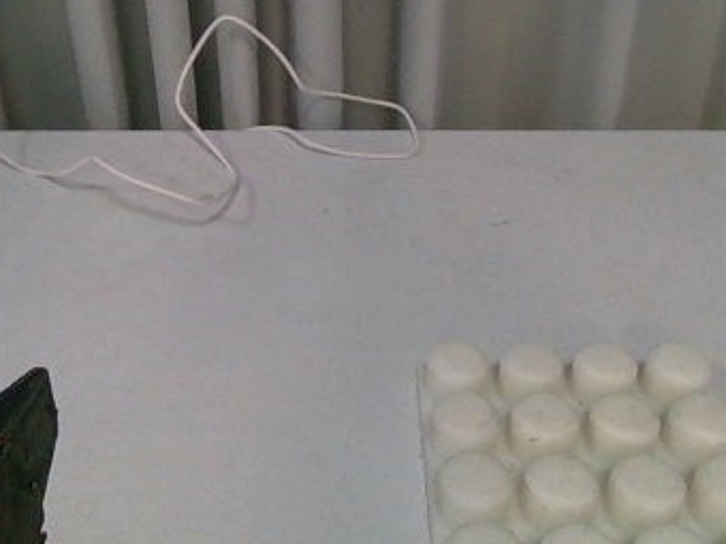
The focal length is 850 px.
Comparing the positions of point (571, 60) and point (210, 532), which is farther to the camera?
point (571, 60)

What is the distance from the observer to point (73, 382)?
38.9 cm

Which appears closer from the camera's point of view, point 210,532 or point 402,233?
point 210,532

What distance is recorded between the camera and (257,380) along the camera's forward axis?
0.395 meters

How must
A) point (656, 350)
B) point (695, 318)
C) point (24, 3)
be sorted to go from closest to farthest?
point (656, 350), point (695, 318), point (24, 3)

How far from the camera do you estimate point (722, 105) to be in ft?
2.175

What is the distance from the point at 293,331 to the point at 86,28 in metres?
0.301

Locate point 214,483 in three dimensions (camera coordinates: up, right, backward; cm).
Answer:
(-8.5, -6.0, -34.7)

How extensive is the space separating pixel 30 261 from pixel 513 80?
372 millimetres

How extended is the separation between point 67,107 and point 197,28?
13.3 cm

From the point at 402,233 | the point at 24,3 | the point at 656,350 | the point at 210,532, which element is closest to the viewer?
the point at 210,532

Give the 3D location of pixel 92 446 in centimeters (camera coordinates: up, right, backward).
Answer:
(-7.3, -11.4, -35.9)

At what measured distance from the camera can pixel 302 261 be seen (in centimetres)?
47.2

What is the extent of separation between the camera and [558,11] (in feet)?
1.998

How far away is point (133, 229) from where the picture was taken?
0.493 m

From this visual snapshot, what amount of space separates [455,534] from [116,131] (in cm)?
43.4

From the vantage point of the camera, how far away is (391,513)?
13.40 inches

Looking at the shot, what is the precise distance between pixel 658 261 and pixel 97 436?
0.310 meters

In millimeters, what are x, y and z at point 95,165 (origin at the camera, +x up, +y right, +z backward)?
(71, -178, -552)

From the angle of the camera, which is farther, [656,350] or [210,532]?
[656,350]

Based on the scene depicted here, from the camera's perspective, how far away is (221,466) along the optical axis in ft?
1.162

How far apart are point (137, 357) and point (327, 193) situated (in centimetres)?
17.5

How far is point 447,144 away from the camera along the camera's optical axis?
23.09 inches
